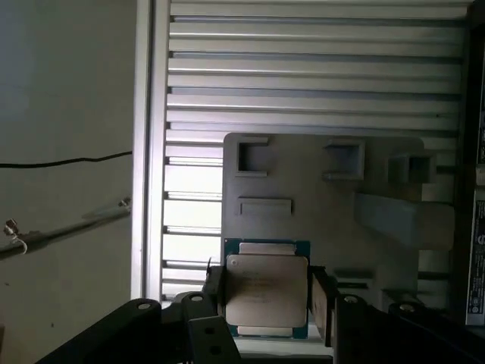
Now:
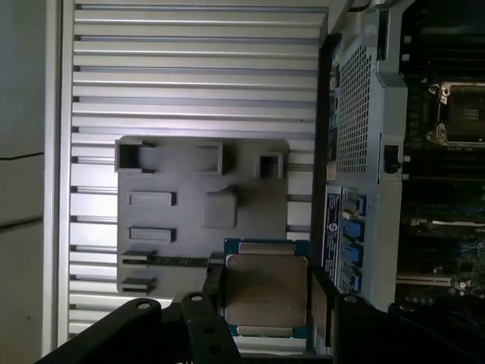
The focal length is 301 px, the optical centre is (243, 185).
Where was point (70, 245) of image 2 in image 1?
[162, 260]
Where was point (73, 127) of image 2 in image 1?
[167, 123]
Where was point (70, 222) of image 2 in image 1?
[163, 233]
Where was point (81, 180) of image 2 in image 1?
[174, 185]
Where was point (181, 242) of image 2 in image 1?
hidden
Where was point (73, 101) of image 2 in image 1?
[167, 92]
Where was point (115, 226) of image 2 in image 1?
[218, 238]
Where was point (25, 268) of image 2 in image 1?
[49, 274]
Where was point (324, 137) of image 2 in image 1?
[473, 135]
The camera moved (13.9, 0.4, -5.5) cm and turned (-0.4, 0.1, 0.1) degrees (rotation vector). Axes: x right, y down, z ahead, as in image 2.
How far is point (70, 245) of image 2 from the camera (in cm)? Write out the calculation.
In image 1: (162, 260)
Lens distortion: small
Corrected for the turn = (162, 260) rotated by (0.4, -0.1, -0.1) degrees = (162, 258)
Shift in x = 162 − 70 = 92 px
Pixels from centre = 162 − 243 = -81 px
Depth = (focal length × move right − pixels from centre × move ahead) ÷ shift = (301 × 13.9 − (-81) × (-5.5)) ÷ 92 = (4183.9 − 445.5) ÷ 92 = 3738.4 ÷ 92 = 40.6 cm
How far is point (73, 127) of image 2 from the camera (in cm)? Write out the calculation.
In image 1: (167, 123)
Lens distortion: small
Corrected for the turn = (167, 123) rotated by (0.4, -0.1, -0.1) degrees = (166, 121)
Shift in x = 166 − 73 = 93 px
Pixels from centre = 166 − 243 = -77 px
Depth = (focal length × move right − pixels from centre × move ahead) ÷ shift = (301 × 13.9 − (-77) × (-5.5)) ÷ 93 = (4183.9 − 423.5) ÷ 93 = 3760.4 ÷ 93 = 40.4 cm
